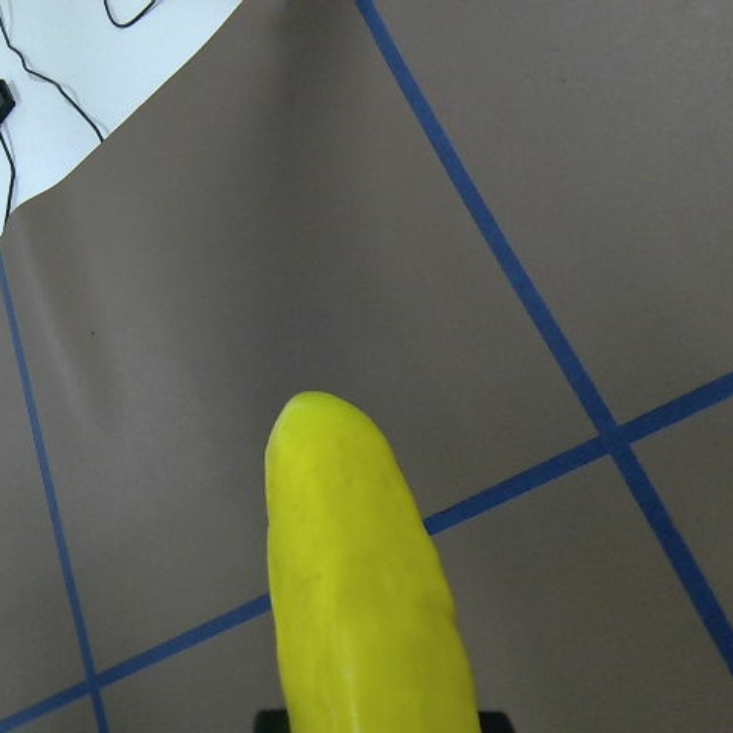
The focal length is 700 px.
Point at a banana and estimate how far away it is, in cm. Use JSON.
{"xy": [370, 645], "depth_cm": 14.8}
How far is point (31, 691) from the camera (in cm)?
54.5
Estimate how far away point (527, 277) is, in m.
0.383
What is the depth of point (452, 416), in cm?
39.4
